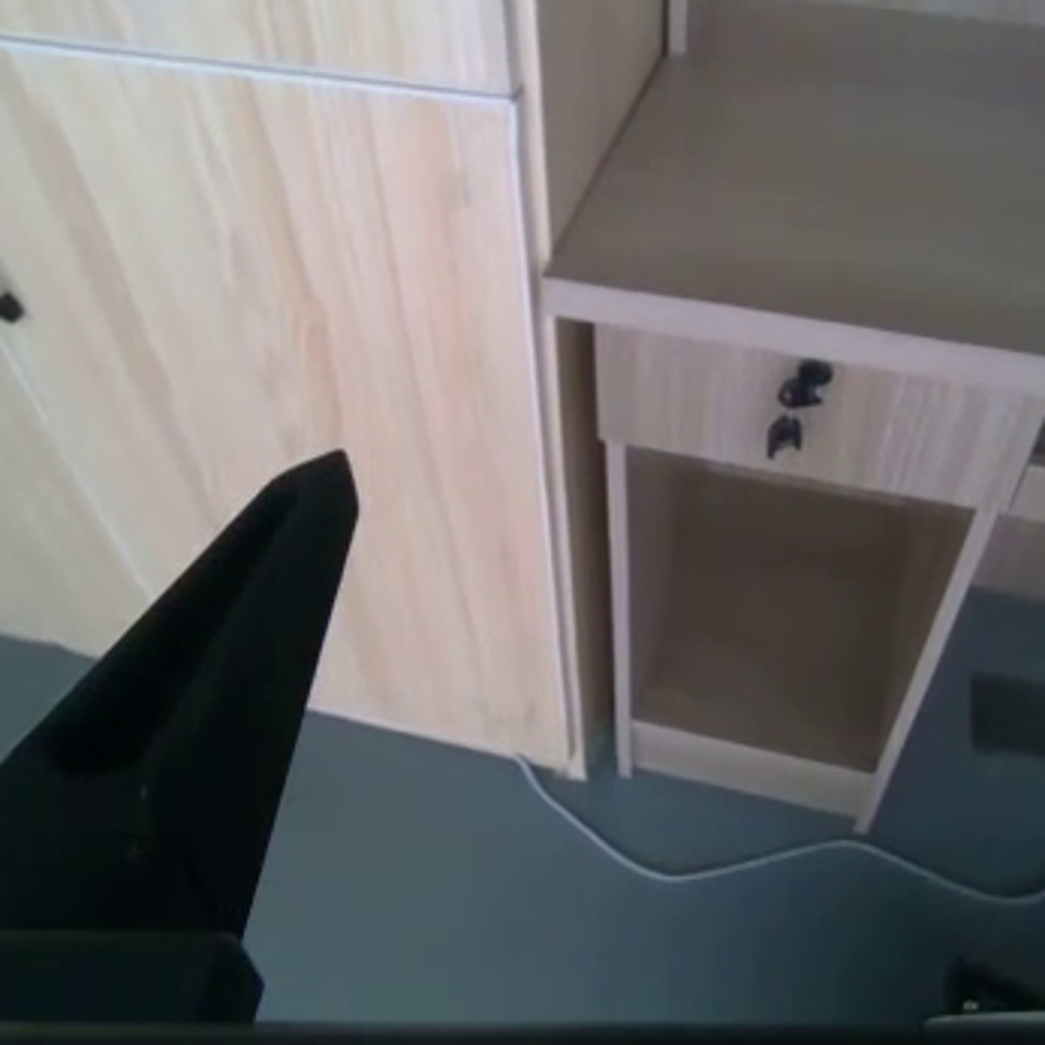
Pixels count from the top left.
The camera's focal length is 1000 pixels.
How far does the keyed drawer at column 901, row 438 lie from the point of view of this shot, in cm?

It's 62.8 centimetres away.

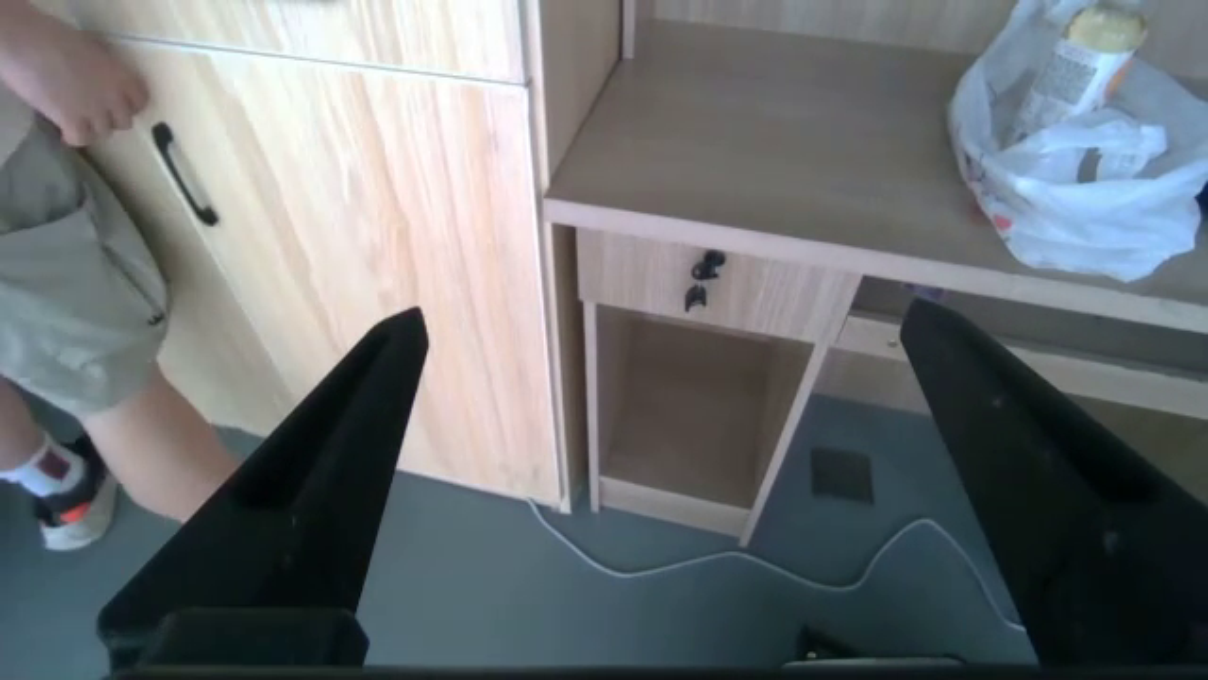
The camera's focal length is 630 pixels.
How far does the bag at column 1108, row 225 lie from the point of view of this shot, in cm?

It's 50.4 centimetres away.

